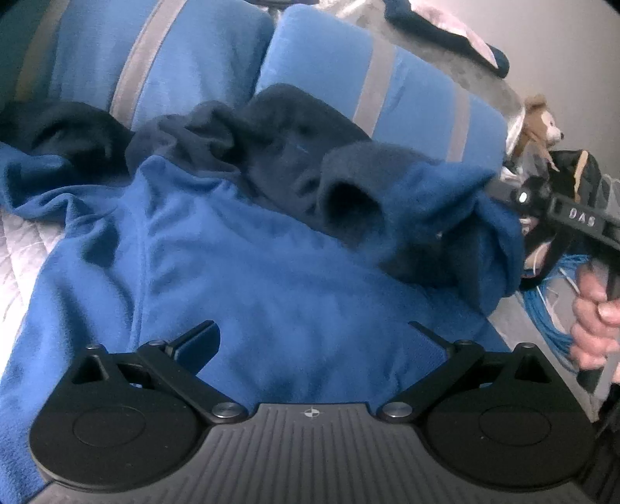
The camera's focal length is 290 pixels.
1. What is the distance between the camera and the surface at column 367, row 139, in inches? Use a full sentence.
The estimated depth of the surface at column 367, row 139 from the camera is 13.8 in.
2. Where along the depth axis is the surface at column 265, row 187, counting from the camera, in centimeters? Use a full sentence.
Seen from the camera, the surface at column 265, row 187 lies at a depth of 38.2 cm.
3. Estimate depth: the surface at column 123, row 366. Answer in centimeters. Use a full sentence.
The surface at column 123, row 366 lies at roughly 7.5 cm from the camera.
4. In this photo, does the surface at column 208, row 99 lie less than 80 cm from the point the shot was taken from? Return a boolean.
true
